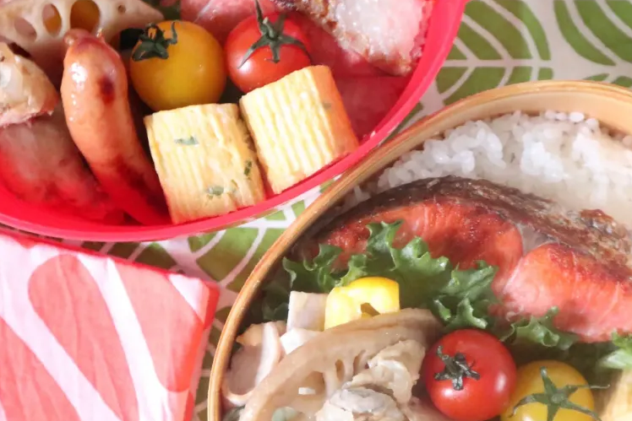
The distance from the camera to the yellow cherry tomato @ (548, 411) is 28.4 centimetres.
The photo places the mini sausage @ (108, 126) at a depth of 29.2 centimetres.
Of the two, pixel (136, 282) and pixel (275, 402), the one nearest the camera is pixel (275, 402).
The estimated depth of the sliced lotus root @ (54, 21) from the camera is 30.8 centimetres.
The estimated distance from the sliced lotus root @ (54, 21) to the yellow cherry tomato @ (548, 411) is 17.3 centimetres.
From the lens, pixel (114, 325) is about 31.9 centimetres away.
